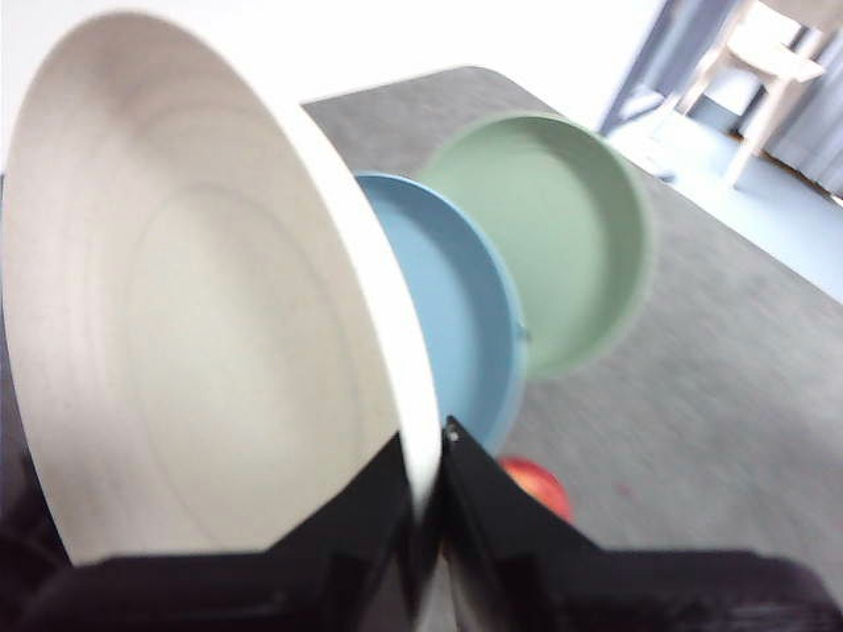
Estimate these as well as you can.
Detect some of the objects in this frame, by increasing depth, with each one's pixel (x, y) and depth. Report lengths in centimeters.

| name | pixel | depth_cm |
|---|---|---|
| blue plate | [465, 300] | 33.6 |
| red apple | [532, 478] | 36.8 |
| green plate | [564, 212] | 44.7 |

